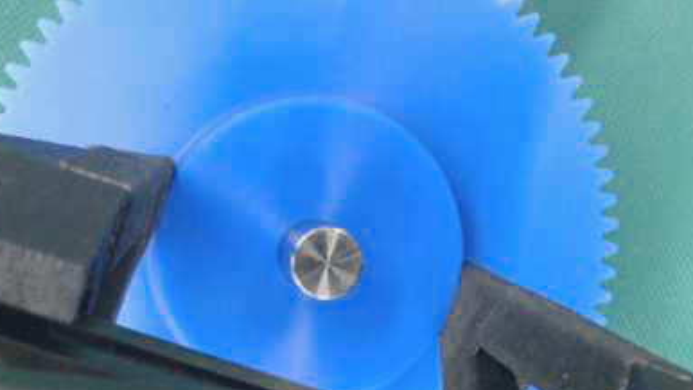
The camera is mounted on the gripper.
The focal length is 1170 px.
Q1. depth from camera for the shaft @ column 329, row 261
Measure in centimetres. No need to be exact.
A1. The camera is 18 cm from the shaft @ column 329, row 261.

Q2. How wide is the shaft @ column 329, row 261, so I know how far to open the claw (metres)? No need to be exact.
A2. It's about 0.01 m across.

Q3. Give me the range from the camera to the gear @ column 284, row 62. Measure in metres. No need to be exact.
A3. Estimated at 0.17 m.

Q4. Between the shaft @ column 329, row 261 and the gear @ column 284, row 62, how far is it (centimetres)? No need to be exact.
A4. Around 3 cm.

